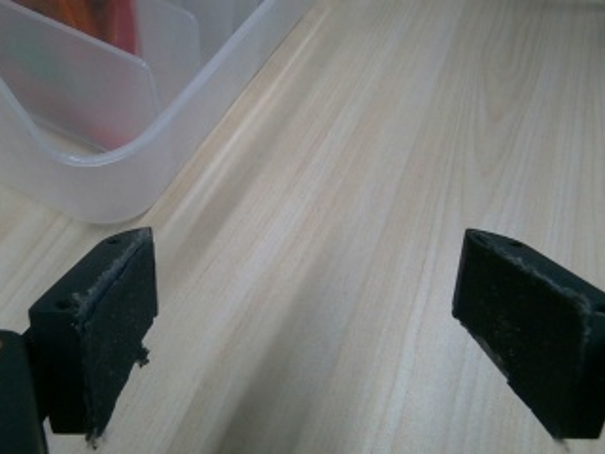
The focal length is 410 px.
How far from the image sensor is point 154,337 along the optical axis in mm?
142

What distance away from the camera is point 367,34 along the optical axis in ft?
0.839

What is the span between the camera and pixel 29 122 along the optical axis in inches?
3.88

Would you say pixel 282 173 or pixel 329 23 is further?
pixel 329 23

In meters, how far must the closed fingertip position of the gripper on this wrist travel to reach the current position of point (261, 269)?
0.053

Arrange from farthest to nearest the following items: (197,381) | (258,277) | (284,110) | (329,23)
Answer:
(329,23) > (284,110) > (258,277) > (197,381)

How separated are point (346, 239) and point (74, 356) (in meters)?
0.129

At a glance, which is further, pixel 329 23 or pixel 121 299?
pixel 329 23

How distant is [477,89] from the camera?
24.9 cm

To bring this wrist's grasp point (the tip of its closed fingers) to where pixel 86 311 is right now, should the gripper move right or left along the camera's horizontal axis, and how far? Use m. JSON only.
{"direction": "left", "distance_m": 0.036}

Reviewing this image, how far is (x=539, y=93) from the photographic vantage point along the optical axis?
25.8cm

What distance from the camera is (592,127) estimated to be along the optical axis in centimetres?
25.0

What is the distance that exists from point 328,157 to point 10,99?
0.135 m

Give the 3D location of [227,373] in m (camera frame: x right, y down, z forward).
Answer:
(-0.026, 0.051, 0.142)

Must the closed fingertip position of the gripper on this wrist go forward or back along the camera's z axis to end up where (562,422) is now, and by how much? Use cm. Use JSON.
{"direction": "back", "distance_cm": 4.8}

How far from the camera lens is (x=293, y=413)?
0.140m

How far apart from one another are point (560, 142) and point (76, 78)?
0.799 ft

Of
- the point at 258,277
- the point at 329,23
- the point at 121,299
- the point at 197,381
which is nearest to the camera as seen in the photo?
the point at 121,299

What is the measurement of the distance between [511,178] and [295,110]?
0.377ft

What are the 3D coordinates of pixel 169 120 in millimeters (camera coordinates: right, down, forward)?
(-42, -34, 127)

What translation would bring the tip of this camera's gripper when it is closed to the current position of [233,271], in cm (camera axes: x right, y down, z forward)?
(-2.8, 1.0, 4.7)

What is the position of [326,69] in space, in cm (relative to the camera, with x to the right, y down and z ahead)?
(1.3, -8.9, 23.2)

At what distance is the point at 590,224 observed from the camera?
0.211 meters

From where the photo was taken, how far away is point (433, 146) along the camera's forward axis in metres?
0.217

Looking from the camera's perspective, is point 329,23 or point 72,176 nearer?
point 72,176

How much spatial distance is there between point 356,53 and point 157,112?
15.0 centimetres

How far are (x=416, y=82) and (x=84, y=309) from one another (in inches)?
8.91
